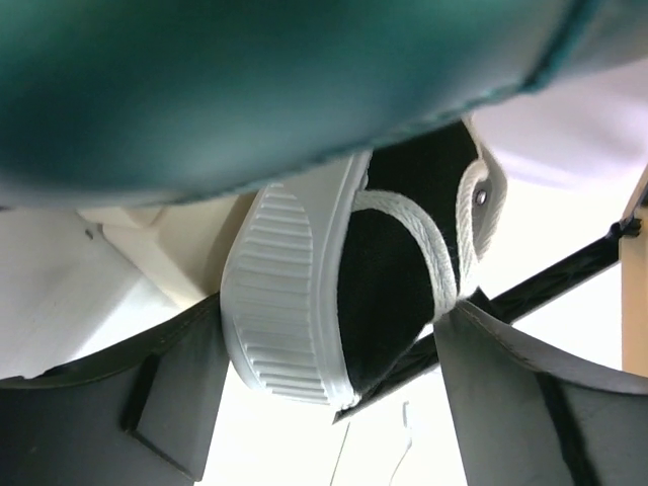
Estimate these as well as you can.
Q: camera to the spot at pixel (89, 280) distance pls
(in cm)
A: 12.8 centimetres, roughly.
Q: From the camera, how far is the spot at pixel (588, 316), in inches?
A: It's roughly 21.7 inches from the lens.
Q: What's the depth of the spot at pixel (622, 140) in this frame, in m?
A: Its depth is about 0.314 metres.
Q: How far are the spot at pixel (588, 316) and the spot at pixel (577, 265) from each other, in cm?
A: Straight line: 27.6 centimetres.
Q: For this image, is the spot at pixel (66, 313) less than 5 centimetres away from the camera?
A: no
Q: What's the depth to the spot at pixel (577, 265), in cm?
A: About 33.6 centimetres from the camera.
